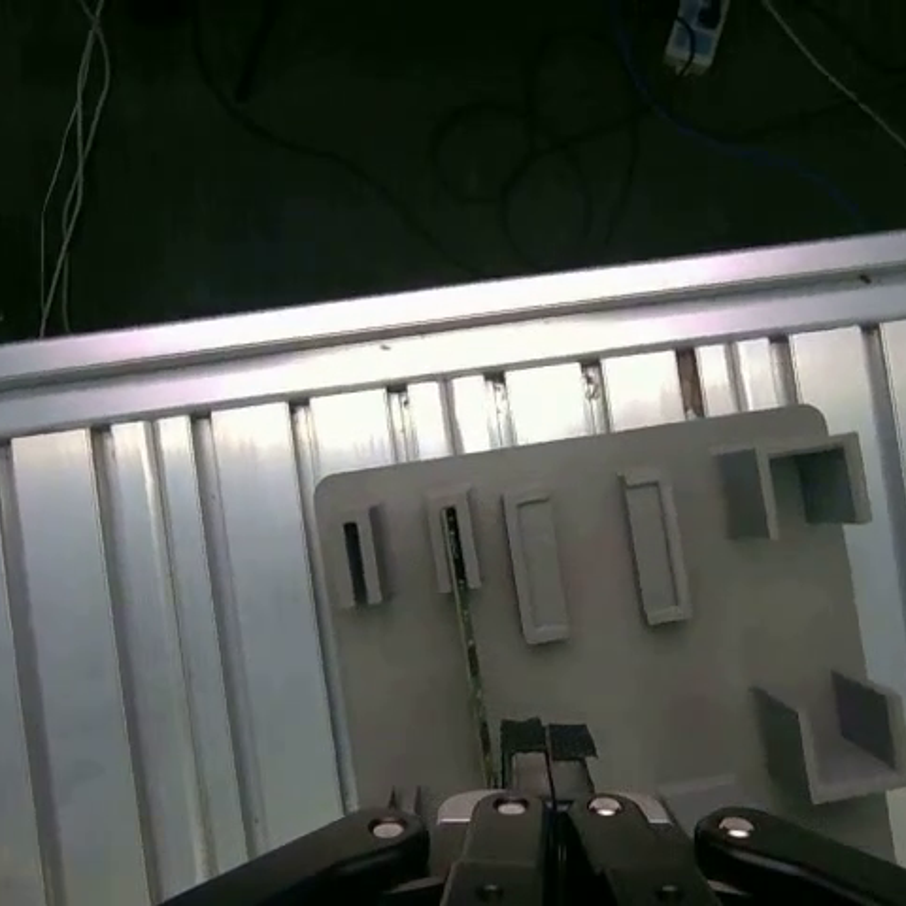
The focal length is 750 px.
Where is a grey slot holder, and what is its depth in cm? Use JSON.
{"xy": [850, 755], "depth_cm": 27.8}
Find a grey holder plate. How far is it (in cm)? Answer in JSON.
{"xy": [657, 570], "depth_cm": 28.8}
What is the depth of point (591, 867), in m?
0.099
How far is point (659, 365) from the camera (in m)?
0.308
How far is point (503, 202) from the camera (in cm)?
114.0
